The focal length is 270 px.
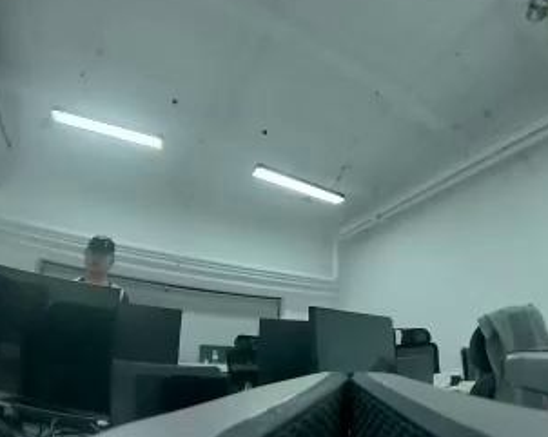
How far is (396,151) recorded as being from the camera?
325.4 centimetres

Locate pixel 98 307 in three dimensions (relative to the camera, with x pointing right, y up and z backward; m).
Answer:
(-0.471, -0.225, -0.679)

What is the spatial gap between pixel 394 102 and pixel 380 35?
0.797 meters

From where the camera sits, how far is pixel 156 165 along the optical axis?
13.236ft

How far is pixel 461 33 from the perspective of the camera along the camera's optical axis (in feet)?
5.795

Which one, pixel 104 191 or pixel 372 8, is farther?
pixel 104 191

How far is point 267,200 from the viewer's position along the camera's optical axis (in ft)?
14.765

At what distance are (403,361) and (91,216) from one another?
3.996 metres

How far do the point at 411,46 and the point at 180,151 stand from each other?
3055 mm

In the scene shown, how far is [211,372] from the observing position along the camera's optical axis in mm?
892

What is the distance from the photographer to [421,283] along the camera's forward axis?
2975 mm

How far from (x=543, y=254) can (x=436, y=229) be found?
1322 millimetres

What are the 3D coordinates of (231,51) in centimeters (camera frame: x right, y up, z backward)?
(-45.0, 155.1, -241.6)

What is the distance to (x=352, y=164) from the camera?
11.876 ft

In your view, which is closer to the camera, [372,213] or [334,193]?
[334,193]

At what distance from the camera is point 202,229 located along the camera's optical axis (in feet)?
13.235

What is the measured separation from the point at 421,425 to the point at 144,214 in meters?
4.198

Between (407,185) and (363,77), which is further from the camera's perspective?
(407,185)

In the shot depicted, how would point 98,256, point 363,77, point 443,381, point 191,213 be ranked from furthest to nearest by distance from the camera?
point 191,213 > point 363,77 > point 98,256 > point 443,381

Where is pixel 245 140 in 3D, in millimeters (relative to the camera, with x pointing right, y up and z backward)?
(-372, 985, -3485)

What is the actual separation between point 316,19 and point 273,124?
1342 millimetres

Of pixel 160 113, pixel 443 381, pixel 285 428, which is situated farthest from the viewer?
pixel 160 113

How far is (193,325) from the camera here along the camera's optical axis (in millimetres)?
3899
